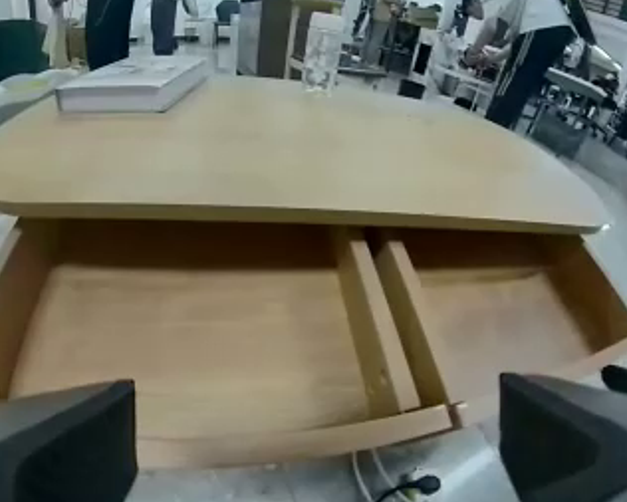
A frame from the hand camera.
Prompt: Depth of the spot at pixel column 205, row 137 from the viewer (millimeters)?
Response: 313 millimeters from the camera.

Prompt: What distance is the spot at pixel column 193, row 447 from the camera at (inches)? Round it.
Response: About 5 inches.

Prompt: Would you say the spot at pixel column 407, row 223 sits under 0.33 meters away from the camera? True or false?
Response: true

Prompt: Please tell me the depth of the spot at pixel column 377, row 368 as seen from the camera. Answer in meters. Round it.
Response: Its depth is about 0.22 meters.

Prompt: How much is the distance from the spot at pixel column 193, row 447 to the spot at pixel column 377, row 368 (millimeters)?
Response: About 140 millimeters, straight-line.

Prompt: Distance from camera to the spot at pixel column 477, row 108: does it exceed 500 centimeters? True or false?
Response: false

